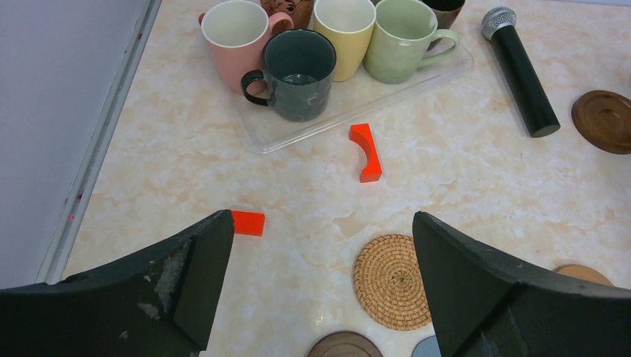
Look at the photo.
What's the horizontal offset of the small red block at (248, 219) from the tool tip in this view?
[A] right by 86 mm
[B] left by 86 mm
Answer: B
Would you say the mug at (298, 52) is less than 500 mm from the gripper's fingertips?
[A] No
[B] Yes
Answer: B
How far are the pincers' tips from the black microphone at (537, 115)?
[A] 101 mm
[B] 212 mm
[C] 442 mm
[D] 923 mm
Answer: C
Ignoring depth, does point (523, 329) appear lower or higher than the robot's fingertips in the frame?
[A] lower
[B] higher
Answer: A
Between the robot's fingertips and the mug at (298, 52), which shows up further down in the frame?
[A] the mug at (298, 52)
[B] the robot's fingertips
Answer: B
